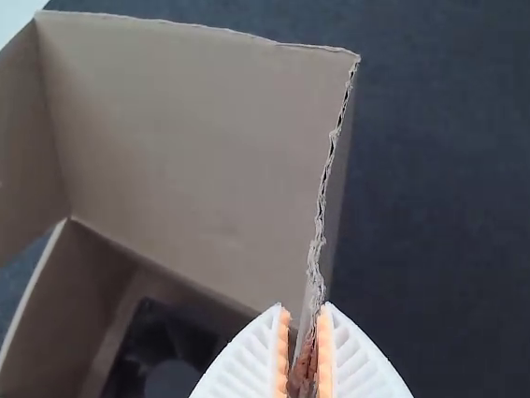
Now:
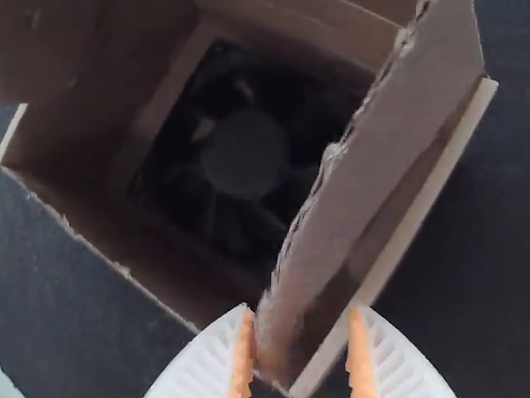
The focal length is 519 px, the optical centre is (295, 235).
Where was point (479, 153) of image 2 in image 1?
hidden
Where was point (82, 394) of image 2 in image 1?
out of view
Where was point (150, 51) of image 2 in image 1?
[97, 303]
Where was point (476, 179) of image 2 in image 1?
hidden
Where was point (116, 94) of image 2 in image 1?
[75, 339]
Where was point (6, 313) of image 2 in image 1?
out of view
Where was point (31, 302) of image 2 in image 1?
out of view
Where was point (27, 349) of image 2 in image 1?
out of view
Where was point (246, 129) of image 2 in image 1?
[173, 372]
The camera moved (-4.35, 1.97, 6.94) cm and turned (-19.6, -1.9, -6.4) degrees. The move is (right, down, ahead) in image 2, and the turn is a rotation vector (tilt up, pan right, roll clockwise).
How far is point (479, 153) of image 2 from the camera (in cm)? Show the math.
In image 1: hidden, so can't triangulate
Estimated depth: about 24.0 cm
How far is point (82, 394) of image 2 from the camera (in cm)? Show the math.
In image 1: out of view, so can't triangulate
Estimated depth: about 28.2 cm
